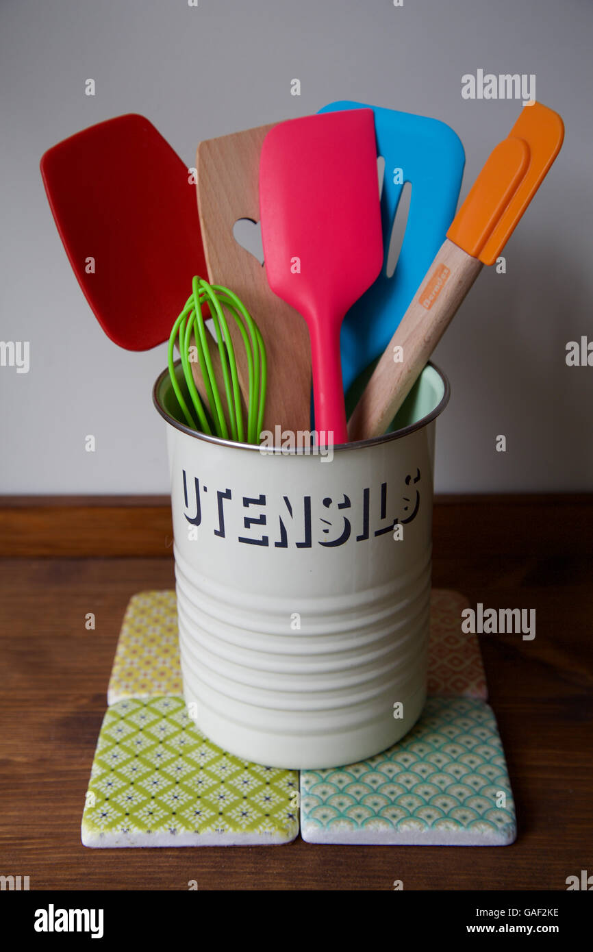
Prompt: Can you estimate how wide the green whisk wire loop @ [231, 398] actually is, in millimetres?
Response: 43

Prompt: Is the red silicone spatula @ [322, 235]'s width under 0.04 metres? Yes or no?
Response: No

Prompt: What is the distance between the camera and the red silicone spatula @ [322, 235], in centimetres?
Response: 60.8

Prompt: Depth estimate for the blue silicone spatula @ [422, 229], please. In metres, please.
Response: 0.618

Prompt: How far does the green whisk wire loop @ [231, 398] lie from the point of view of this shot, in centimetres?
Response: 60.9

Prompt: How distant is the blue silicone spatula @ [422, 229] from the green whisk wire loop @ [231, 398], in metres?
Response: 0.115

